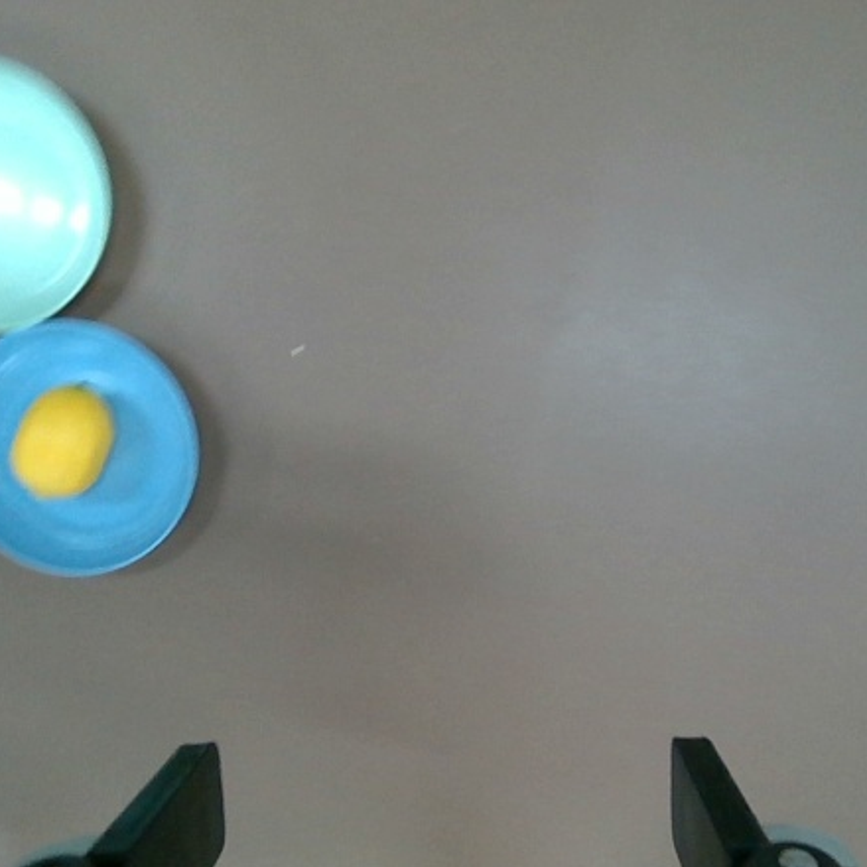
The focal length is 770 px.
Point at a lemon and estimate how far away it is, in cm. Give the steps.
Location: (66, 434)
Edges: (41, 497), (84, 389)
Span in the image = sqrt((84 - 41)^2 + (497 - 389)^2) = 116 px
Actual span: about 8.8 cm
Distance = focal length * actual span / span in the image = 770 * 8.8 / 116 = 58.4 cm
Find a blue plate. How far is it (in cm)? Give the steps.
Location: (101, 531)
Edges: (70, 320), (70, 574)
Span in the image = 574 - 320 = 254 px
Actual span: about 20.3 cm
Distance = focal length * actual span / span in the image = 770 * 20.3 / 254 = 61.5 cm
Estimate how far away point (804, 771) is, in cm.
64.4
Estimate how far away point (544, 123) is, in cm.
57.9
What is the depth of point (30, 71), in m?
0.579
